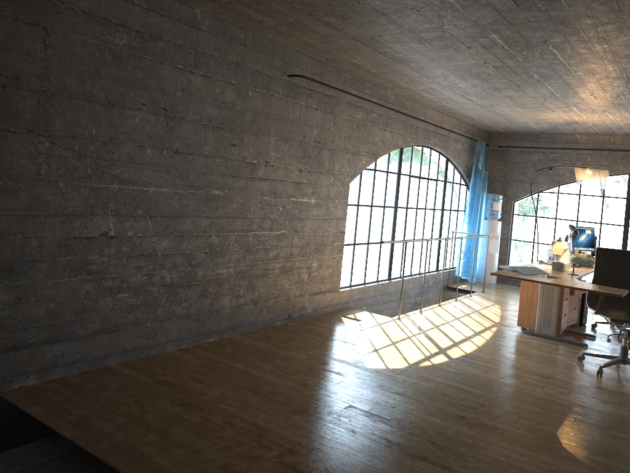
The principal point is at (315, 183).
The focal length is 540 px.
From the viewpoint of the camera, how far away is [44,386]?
3.16 metres

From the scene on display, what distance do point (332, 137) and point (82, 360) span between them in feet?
10.2

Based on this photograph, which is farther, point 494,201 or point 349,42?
point 494,201

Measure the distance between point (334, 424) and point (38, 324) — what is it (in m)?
1.82

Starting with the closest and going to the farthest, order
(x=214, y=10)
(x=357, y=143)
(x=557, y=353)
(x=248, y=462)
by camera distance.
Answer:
(x=248, y=462)
(x=214, y=10)
(x=557, y=353)
(x=357, y=143)

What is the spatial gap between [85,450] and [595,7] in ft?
12.0

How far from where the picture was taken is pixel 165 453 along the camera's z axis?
254 centimetres

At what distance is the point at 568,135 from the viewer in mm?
8660

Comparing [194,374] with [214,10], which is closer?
[194,374]

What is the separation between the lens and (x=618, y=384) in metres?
4.24

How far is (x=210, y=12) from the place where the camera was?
4.02 meters

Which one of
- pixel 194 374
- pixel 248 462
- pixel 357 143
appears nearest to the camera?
pixel 248 462

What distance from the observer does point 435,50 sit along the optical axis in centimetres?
448

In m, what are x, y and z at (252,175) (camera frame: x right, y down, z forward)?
(-0.53, -0.07, 4.60)

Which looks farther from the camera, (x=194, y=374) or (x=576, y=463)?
(x=194, y=374)

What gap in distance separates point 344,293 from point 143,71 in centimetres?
336

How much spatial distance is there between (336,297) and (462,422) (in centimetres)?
269

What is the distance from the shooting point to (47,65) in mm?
3120

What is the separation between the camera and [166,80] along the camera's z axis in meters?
3.81

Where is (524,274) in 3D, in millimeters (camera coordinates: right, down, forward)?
(1761, 767, 4565)

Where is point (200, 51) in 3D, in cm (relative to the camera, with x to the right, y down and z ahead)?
(-85, -98, 404)

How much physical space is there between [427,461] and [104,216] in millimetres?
2380

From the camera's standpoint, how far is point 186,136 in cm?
399
